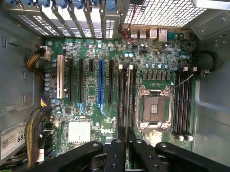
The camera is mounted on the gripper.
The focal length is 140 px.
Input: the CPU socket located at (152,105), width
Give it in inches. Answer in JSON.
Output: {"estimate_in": 3.0}
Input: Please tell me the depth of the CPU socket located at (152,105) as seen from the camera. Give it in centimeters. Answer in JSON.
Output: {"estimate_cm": 30.4}
